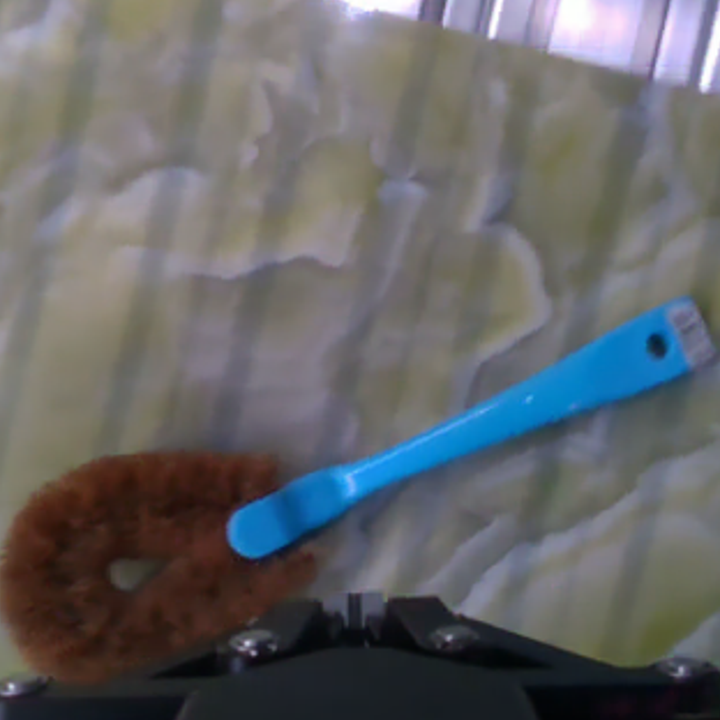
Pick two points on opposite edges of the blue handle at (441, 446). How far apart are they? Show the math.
True size ≈ 18.4 cm
Edge pixels: (230, 544), (705, 325)
Apparent size = √((705 − 230)² + (544 − 325)²) = 523 px
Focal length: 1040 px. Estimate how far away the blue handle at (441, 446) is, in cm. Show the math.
Depth = focal length × true size ÷ apparent size = 1040 × 18.4 ÷ 523 = 36.6 cm
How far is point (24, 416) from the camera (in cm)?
38.6
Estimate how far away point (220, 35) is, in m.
0.384
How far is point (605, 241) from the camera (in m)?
0.384
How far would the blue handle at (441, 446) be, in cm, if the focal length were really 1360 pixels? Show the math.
Depth = focal length × true size ÷ apparent size = 1360 × 18.4 ÷ 523 = 47.8 cm
